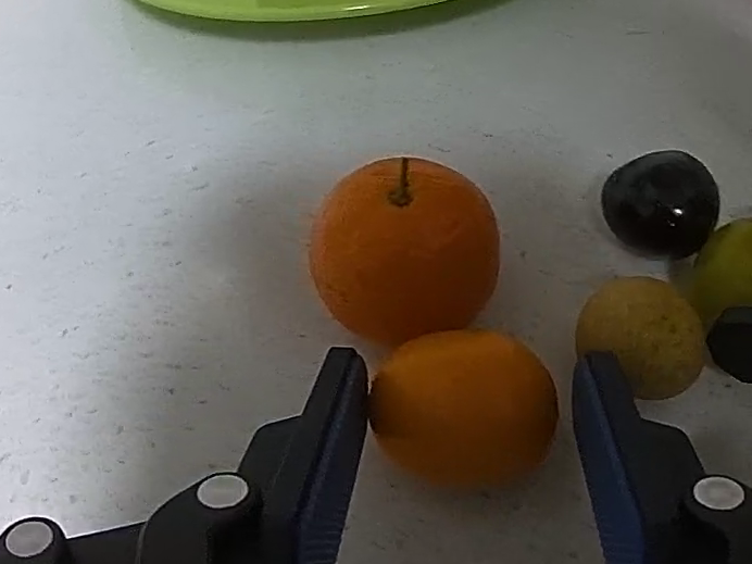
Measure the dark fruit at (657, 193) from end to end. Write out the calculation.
Actual size ≈ 2.5 cm
Endpoints: (645, 155), (679, 258)
Size in pixels = √((679 - 645)² + (258 - 155)²) = 108 px
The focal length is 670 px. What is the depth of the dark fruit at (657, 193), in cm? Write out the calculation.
Depth = focal length × actual size / size in pixels = 670 × 2.5 / 108 = 15.5 cm
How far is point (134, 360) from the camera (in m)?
0.140
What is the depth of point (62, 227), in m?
0.162
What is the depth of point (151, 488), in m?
0.122
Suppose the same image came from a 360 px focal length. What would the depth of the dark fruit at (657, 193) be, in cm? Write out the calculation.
Depth = focal length × actual size / size in pixels = 360 × 2.5 / 108 = 8.3 cm
